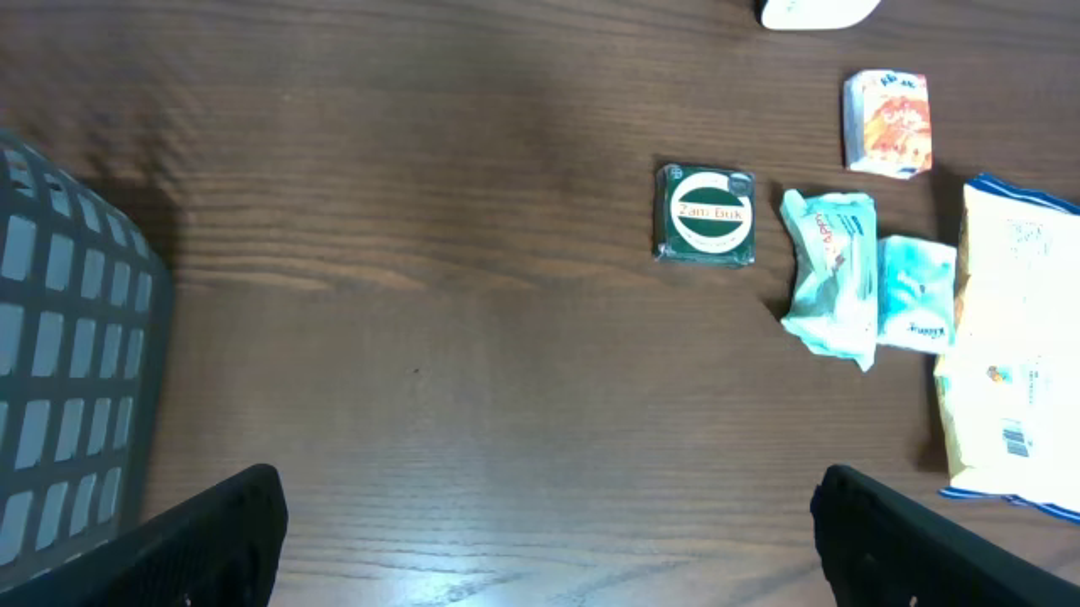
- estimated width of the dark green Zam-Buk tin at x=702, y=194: 64 mm
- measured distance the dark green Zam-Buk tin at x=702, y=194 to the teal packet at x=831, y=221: 90 mm
